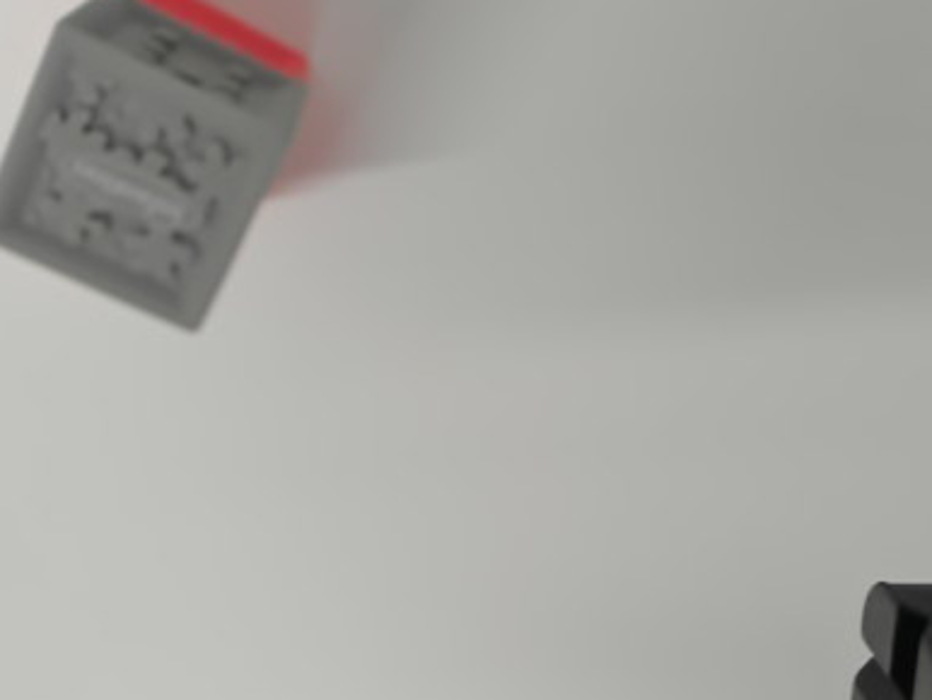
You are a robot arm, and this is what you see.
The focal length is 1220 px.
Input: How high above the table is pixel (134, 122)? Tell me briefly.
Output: Its height is 10.2 centimeters.
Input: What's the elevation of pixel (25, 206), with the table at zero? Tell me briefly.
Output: Its height is 10.4 centimeters.
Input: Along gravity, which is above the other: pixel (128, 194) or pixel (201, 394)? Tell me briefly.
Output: It's pixel (128, 194).
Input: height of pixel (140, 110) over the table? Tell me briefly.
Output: It's 10.3 centimeters up.
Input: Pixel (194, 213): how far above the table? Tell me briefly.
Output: It's 10.5 centimeters up.
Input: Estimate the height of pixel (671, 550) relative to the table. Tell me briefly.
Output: Its height is 0.0 centimeters.
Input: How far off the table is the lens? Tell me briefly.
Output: The camera is at 37.0 centimeters.
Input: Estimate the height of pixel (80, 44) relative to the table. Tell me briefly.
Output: Its height is 10.6 centimeters.
